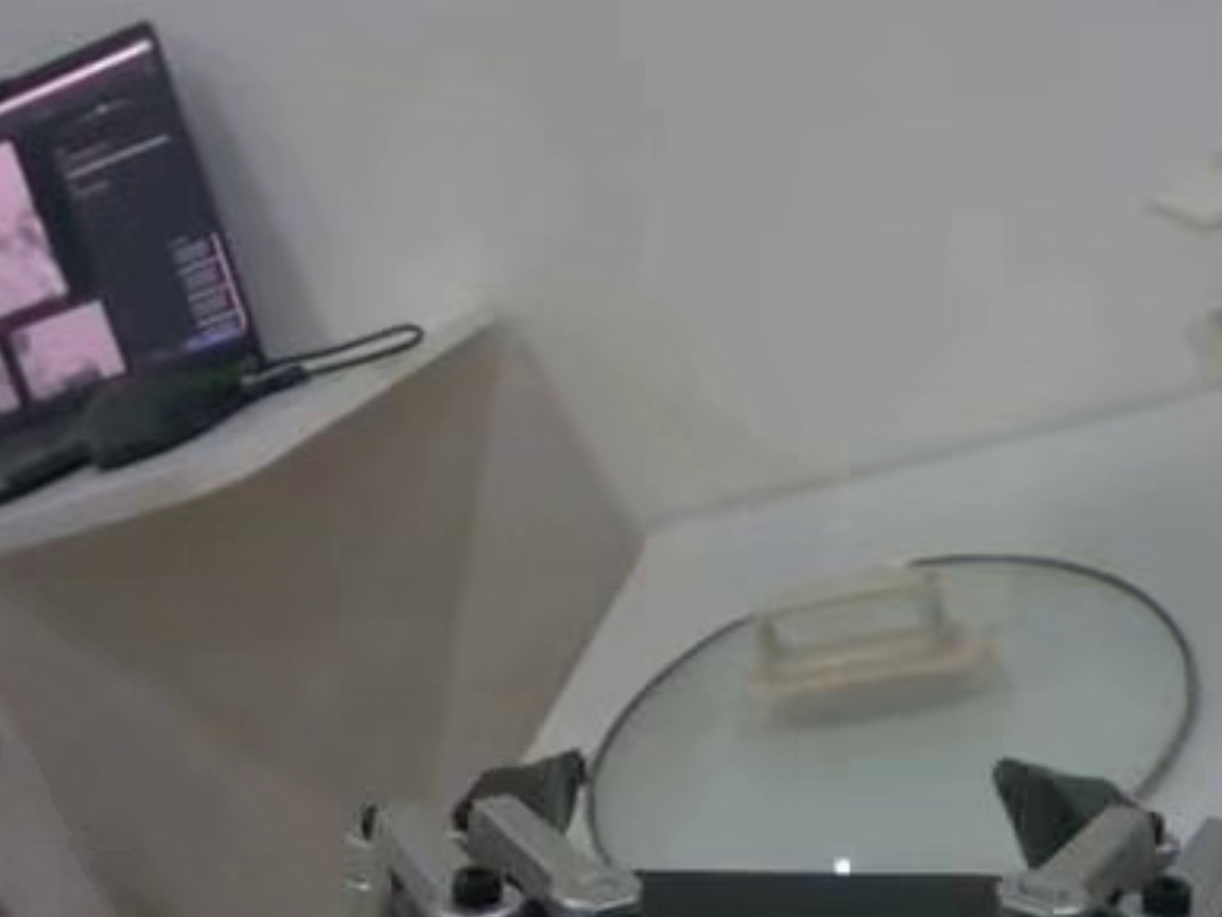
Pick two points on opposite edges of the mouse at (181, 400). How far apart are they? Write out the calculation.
Physical size ≈ 9.8 cm
Edge pixels: (85, 435), (244, 378)
Apparent size = √((244 - 85)² + (435 - 378)²) = 169 px
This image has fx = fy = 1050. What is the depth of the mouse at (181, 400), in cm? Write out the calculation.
Depth = focal length × physical size / apparent size = 1050 × 9.8 / 169 = 60.9 cm
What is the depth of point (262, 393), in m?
0.651
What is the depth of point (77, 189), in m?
0.791
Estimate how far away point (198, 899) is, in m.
1.120
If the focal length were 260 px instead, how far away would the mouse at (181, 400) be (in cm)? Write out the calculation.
Depth = focal length × physical size / apparent size = 260 × 9.8 / 169 = 15.1 cm
